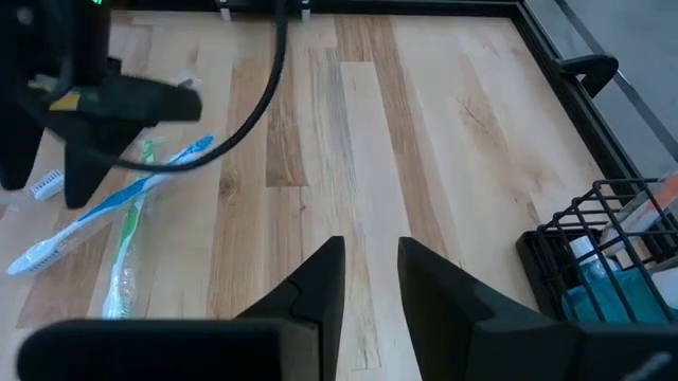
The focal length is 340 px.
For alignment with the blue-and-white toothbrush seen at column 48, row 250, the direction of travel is left.
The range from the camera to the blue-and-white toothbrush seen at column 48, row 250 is 26 cm.
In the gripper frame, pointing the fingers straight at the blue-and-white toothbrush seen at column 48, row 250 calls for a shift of 23 cm to the left and 8 cm down.
